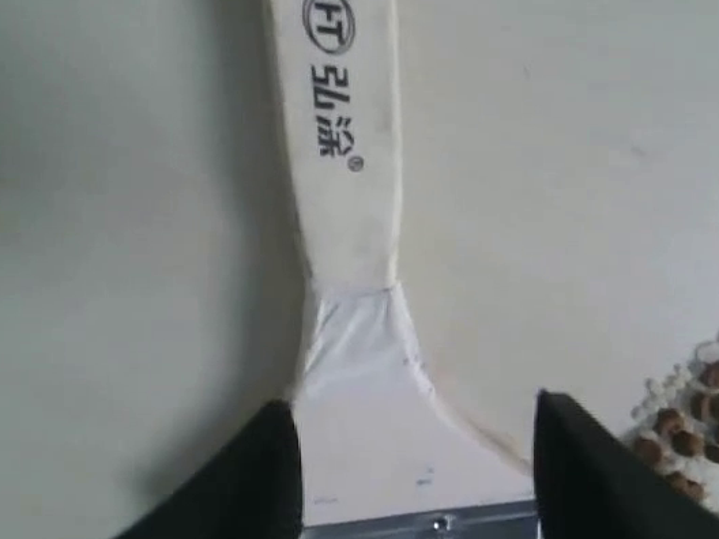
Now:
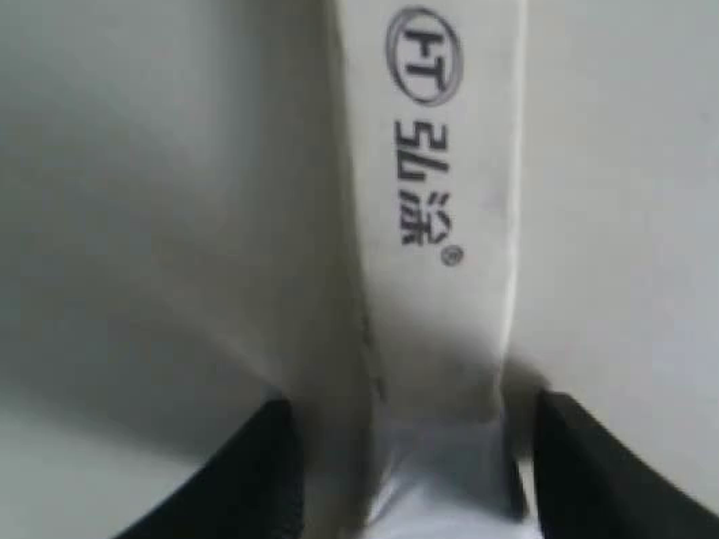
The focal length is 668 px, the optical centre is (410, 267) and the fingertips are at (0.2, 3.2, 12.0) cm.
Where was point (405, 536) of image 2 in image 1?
[333, 383]
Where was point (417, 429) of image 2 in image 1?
[336, 297]
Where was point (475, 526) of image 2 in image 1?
[383, 373]
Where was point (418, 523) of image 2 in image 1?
[341, 372]
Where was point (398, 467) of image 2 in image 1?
[324, 327]
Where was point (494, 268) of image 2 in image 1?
[386, 173]
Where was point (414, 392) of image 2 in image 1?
[333, 269]
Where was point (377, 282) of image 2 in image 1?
[303, 184]
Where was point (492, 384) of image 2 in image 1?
[389, 262]
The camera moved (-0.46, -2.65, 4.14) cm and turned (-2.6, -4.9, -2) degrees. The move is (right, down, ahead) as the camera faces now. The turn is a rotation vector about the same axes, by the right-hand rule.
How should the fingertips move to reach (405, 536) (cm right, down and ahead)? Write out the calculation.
In image 1: (333, 383)
Lens distortion: small
Corrected for the turn = (333, 383) rotated by (2.6, 4.9, 2) degrees = (387, 350)
Parallax in y = 350 − 536 = -186 px
Pixels from centre = 350 − 267 = 83 px
Depth = (focal length × move down − pixels from centre × move ahead) / parallax = (668 × (-2.65) − 83 × 4.14) / (-186) = (-1770.2 − 343.62) / (-186) = -2113.82 / (-186) = 11.4 cm
Right of the camera = (x − centre x) × depth / focal length = (405 − 410) × 11.4 / 668 = -0.1 cm
Down from the camera = (y − centre y) × depth / focal length = (536 − 267) × 11.4 / 668 = 4.6 cm
From the fingertips = (right, down, depth) − fingertips = (-0.1, 4.6, 11.4) − (0.2, 3.2, 12.0) = (-0.3, 1.4, -0.6) cm
Is that point where the fingertips would close? maybe
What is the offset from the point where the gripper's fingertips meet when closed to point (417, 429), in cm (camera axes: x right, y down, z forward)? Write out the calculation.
In image 1: (336, 297)
Lens distortion: small
Corrected for the turn = (336, 297) rotated by (2.6, 4.9, 2) degrees = (393, 265)
Parallax in y = 265 − 429 = -164 px
Pixels from centre = 265 − 267 = -2 px
Depth = (focal length × move down − pixels from centre × move ahead) / parallax = (668 × (-2.65) − (-2) × 4.14) / (-164) = (-1770.2 − (-8.28)) / (-164) = -1761.92 / (-164) = 10.7 cm
Right of the camera = (x − centre x) × depth / focal length = (417 − 410) × 10.7 / 668 = 0.1 cm
Down from the camera = (y − centre y) × depth / focal length = (429 − 267) × 10.7 / 668 = 2.6 cm
From the fingertips = (right, down, depth) − fingertips = (0.1, 2.6, 10.7) − (0.2, 3.2, 12.0) = (-0.1, -0.6, -1.3) cm
Is that point where the fingertips would close? maybe
